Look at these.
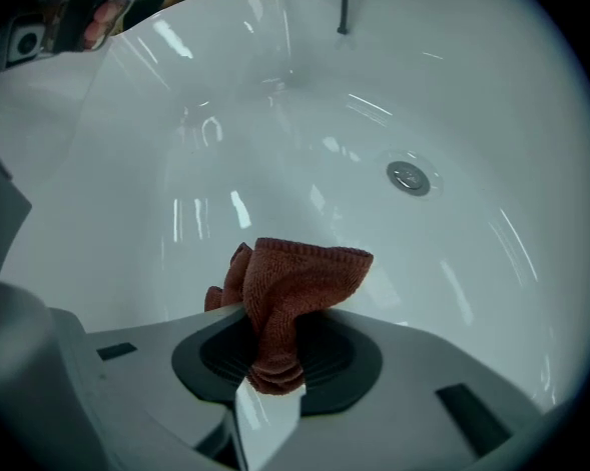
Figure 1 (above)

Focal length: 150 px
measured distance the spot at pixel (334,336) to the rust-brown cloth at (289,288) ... 3.4 cm
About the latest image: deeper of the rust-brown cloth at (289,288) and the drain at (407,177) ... The drain
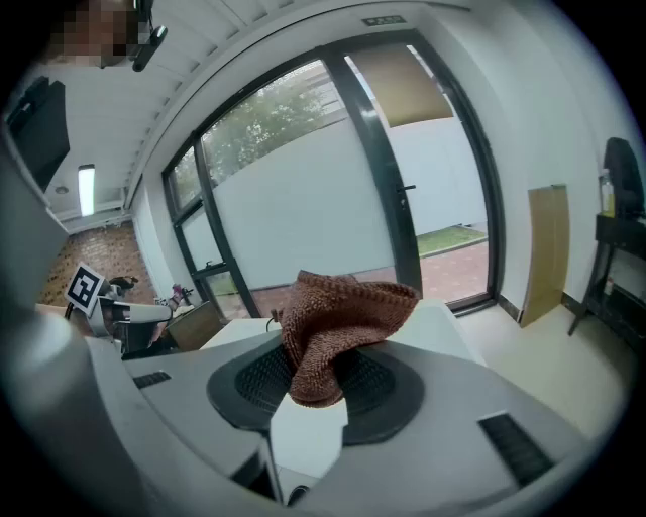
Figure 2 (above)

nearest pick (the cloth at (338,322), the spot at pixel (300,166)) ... The cloth at (338,322)
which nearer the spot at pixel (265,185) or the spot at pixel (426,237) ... The spot at pixel (426,237)
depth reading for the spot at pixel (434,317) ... 58.6 cm
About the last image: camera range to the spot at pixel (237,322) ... 101.8 cm
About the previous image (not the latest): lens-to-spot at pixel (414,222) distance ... 15.3 cm
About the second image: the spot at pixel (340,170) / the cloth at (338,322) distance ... 112.7 cm
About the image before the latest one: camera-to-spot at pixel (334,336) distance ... 6.8 cm
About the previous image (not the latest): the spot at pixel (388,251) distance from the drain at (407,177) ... 11.4 cm
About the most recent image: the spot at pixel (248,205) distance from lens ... 125.2 cm
